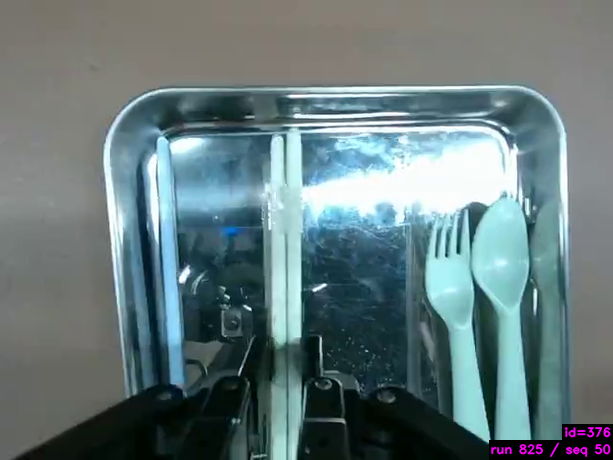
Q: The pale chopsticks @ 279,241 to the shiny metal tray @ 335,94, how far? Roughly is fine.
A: 7 centimetres
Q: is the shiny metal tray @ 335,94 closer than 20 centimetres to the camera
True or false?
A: true
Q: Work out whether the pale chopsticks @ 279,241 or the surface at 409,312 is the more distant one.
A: the surface at 409,312
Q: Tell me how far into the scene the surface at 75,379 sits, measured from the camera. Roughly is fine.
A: 16 centimetres
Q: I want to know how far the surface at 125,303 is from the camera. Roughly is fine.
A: 15 centimetres
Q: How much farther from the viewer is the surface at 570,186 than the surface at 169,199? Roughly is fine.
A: 4 centimetres
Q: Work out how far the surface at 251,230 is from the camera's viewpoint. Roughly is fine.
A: 17 centimetres
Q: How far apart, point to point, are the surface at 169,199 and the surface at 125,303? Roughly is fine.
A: 5 centimetres
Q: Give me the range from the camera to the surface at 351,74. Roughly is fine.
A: 18 centimetres
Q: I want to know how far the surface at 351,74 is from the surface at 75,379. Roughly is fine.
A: 19 centimetres
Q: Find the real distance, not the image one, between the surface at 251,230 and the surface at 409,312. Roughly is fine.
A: 9 centimetres
